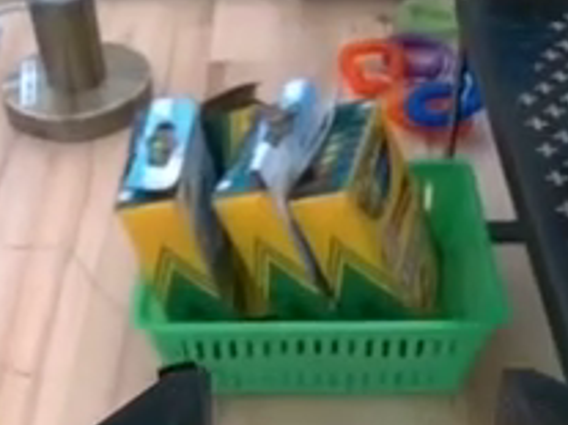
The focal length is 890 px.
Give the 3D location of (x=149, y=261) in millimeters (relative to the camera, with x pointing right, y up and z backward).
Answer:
(-55, -21, -366)

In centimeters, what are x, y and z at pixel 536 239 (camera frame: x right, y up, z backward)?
(7.8, -0.9, -27.7)

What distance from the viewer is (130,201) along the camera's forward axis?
0.35m

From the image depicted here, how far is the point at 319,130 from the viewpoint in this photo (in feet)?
1.26

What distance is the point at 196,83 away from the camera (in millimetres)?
609

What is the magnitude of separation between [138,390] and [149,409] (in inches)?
12.74

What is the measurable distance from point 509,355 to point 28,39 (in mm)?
429

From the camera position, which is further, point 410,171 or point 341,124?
point 410,171

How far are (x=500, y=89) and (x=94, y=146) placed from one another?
0.963ft

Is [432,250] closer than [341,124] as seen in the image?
No

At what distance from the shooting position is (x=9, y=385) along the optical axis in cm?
40.9

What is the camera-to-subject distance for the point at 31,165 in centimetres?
54.1

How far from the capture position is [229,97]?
0.41m

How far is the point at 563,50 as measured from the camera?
0.36 metres

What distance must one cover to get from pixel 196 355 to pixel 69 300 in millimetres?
106

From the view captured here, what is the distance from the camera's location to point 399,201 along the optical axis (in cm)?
40.5

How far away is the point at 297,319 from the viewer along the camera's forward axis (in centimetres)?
38.8

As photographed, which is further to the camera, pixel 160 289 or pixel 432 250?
pixel 432 250

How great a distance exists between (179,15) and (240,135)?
1.054ft

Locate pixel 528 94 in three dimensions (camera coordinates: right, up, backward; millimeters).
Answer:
(91, 44, -336)

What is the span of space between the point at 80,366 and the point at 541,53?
0.25 m
